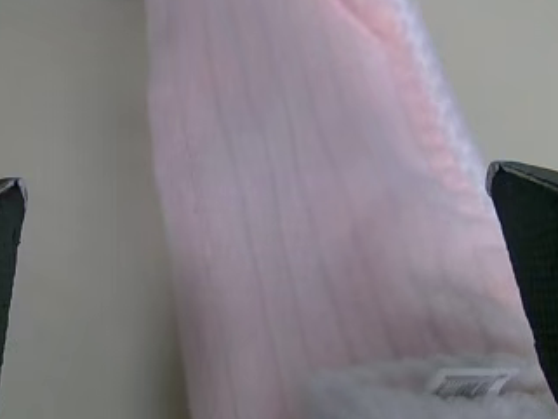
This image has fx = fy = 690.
Input: Compute the depth of the towel at 289,141 in camera coordinates.
Options: 876mm | 440mm | 221mm
Output: 221mm
Input: Compute the depth of point 183,33 in camera coordinates.
Options: 419mm | 237mm
Output: 237mm
Input: Compute the depth of point 273,252 in camera coordinates.
Options: 111mm | 342mm | 195mm
Output: 195mm
Input: Compute the depth of point 183,185 in camera coordinates.
Options: 201mm | 78mm | 125mm
Output: 201mm
